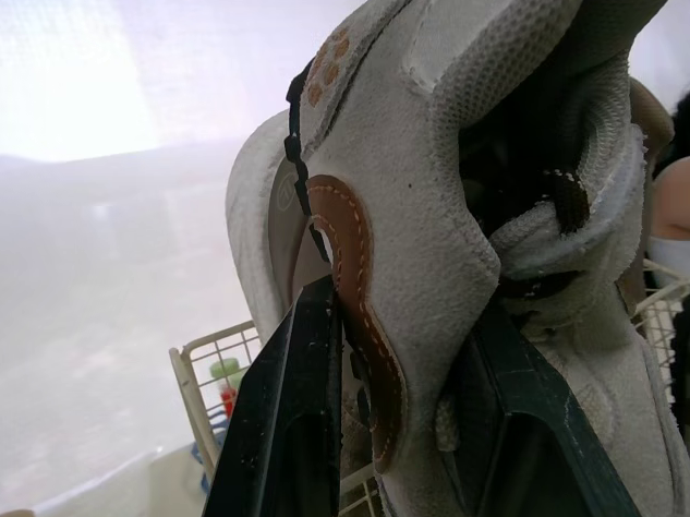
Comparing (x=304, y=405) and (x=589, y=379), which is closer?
(x=304, y=405)

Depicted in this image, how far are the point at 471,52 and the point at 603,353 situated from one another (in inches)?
2.89

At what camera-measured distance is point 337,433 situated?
0.07m

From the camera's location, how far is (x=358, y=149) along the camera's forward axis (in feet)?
0.25

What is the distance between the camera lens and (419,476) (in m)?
0.08

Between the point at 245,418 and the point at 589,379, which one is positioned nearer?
the point at 245,418

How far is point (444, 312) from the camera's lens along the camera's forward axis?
2.65 inches

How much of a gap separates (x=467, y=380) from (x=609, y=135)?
0.05 meters

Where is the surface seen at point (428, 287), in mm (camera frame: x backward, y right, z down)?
(-67, 13, 4)

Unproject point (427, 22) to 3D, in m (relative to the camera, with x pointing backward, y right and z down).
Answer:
(-0.068, 0.013, -0.038)

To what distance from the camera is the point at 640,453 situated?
98 millimetres

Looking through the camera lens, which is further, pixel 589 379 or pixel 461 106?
pixel 589 379

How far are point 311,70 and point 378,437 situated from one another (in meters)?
0.08

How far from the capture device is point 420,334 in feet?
0.23

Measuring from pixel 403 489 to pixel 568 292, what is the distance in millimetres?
49

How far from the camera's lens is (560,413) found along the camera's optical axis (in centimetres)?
6.0

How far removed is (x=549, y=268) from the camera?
7.5cm

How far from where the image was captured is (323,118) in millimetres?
84

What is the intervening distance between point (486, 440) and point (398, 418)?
1.7 cm

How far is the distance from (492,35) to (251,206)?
0.333 ft

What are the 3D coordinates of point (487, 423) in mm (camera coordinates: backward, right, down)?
(-63, 21, 24)
